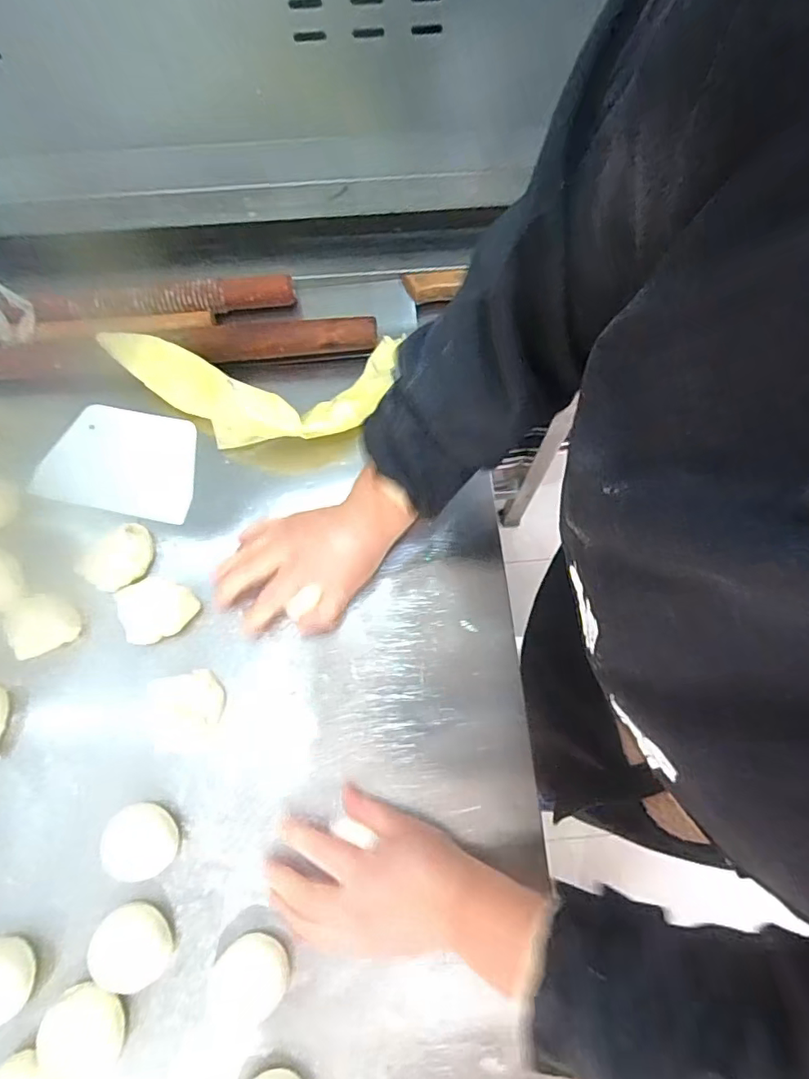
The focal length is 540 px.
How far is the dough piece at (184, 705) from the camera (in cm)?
43.5
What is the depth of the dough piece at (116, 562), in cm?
47.6
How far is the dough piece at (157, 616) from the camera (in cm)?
46.1
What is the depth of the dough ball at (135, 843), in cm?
40.0
